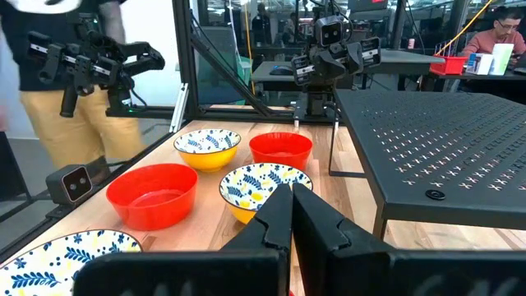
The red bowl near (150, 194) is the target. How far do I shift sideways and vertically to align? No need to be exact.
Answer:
left: 194 millimetres and down: 159 millimetres
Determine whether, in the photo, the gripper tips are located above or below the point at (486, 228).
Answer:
above
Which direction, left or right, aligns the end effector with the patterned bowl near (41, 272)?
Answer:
left
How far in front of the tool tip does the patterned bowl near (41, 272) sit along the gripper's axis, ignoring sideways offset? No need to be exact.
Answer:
around 91 millimetres
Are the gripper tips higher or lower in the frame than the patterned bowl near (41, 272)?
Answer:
higher
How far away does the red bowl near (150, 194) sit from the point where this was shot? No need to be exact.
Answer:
around 420 millimetres
